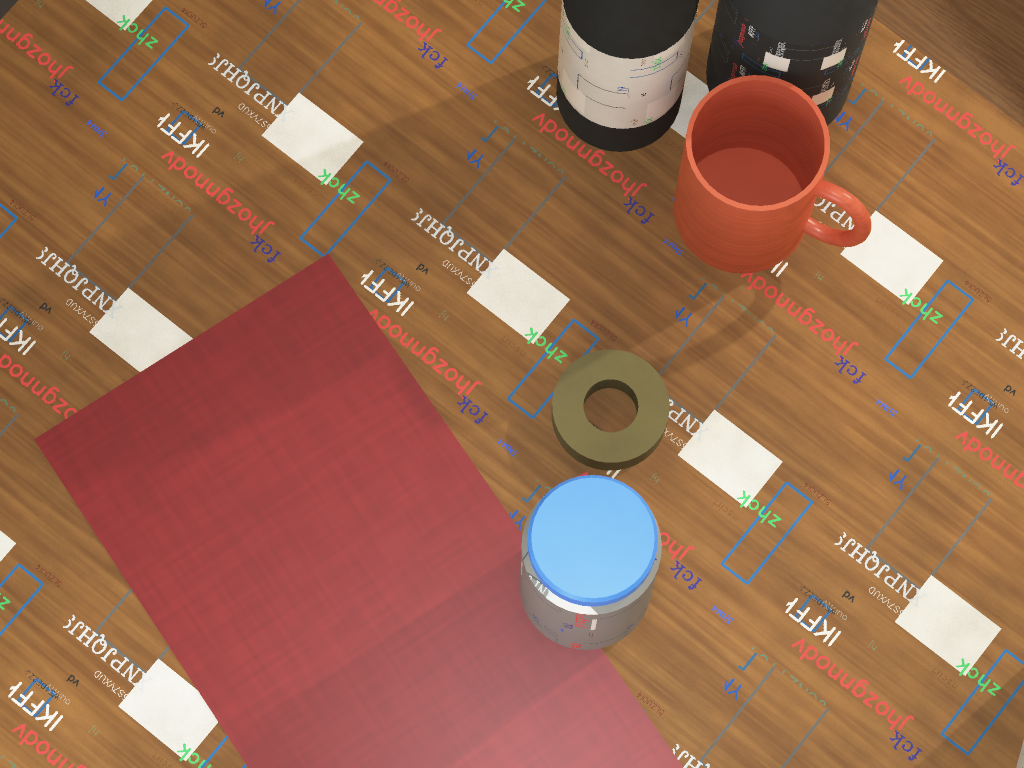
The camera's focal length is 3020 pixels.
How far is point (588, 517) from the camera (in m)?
1.63
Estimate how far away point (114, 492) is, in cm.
175.9
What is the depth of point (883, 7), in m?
2.66
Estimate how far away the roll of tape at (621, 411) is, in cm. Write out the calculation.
Actual span ≈ 6.8 cm
Edges: (552, 400), (667, 419)
Apparent span = √((667 − 552)² + (419 − 400)²) = 117 px
Depth = focal length × actual span / apparent span = 3020 × 6.8 / 117 = 175.5 cm
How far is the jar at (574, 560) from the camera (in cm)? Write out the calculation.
Actual span ≈ 7.5 cm
Edges: (521, 556), (657, 568)
Apparent span = √((657 − 521)² + (568 − 556)²) = 137 px
Depth = focal length × actual span / apparent span = 3020 × 7.5 / 137 = 165.3 cm
